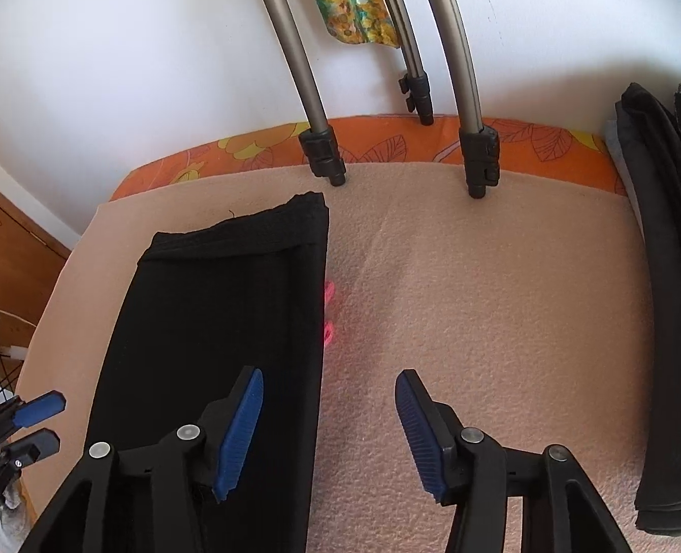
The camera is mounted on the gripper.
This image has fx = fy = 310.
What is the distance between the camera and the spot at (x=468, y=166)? Around 17.6 cm
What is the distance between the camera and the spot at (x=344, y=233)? Around 22.0 cm
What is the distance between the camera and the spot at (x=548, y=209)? Around 17.7 cm
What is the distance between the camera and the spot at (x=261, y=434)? Around 14.9 cm
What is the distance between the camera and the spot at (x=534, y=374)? Around 13.8 cm
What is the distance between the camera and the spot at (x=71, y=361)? Around 25.3 cm
